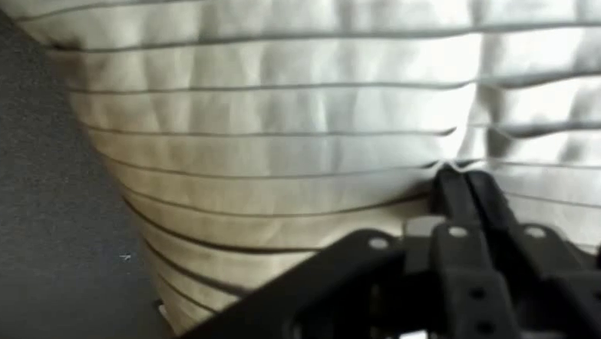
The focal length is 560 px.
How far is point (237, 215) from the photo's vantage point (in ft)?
0.56

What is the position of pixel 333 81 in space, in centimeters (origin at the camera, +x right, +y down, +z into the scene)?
(0.9, -2.4, 15.3)

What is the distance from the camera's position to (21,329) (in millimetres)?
1743

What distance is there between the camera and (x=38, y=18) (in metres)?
0.16

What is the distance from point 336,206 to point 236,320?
72mm

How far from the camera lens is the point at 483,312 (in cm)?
9.0

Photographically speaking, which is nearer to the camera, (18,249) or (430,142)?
(430,142)

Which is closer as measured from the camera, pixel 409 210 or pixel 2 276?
pixel 409 210

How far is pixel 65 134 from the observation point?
1.02 metres

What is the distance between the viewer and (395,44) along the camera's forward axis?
150 millimetres

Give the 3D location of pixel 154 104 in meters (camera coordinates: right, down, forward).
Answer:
(-0.040, -0.018, 0.161)

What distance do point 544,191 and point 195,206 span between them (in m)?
0.10

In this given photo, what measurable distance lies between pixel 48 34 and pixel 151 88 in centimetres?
3.3

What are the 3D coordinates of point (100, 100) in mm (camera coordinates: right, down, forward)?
(-56, -20, 165)

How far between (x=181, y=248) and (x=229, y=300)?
2.3 cm

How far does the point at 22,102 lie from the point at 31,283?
704mm

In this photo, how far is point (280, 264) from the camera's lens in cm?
17.3

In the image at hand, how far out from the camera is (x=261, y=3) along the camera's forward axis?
15.2cm

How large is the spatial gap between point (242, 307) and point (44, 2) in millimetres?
109

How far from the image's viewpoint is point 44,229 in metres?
1.28
